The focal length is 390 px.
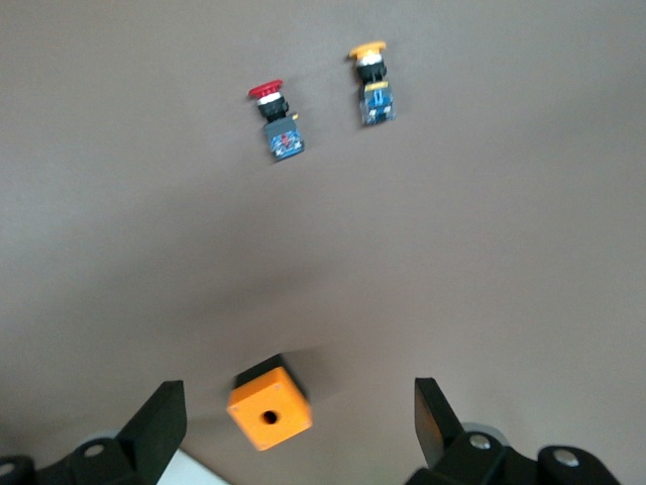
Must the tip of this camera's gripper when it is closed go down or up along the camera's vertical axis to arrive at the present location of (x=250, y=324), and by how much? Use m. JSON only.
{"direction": "down", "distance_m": 0.044}

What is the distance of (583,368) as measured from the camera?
570 millimetres

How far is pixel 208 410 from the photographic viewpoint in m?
0.533

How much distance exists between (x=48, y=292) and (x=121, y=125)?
22.2cm

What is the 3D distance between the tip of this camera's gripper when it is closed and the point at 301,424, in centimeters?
35.5

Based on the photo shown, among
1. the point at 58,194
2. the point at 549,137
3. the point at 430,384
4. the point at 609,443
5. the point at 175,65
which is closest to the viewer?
the point at 430,384

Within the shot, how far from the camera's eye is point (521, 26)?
1.395 ft

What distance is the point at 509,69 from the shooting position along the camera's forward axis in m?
0.437

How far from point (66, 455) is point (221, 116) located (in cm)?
50.2

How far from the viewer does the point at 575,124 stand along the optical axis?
0.462 metres

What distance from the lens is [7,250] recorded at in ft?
1.466

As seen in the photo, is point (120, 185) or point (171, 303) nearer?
point (120, 185)

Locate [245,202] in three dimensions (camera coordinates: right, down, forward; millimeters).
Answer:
(-93, -48, 456)

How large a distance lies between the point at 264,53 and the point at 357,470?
1.919 ft

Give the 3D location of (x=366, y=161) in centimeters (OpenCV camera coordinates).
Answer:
(4.8, -9.6, 45.4)

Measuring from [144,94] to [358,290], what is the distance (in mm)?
333

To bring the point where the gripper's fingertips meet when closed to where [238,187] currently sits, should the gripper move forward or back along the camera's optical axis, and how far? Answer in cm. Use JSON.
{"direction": "forward", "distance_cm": 28.6}

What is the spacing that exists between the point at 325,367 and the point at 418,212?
241 millimetres

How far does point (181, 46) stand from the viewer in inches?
15.82

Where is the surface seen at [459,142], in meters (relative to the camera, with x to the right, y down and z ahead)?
(0.158, -0.119, 0.457)

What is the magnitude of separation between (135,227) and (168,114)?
13.5 cm

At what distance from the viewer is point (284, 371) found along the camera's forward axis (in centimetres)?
48.9

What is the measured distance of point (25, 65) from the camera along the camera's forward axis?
39.5 cm

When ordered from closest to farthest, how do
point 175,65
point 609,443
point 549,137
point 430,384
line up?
point 430,384 < point 175,65 < point 549,137 < point 609,443

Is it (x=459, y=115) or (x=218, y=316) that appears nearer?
(x=459, y=115)

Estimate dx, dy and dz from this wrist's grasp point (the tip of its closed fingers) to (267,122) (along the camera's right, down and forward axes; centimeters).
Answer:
(-5.0, -18.8, 25.0)
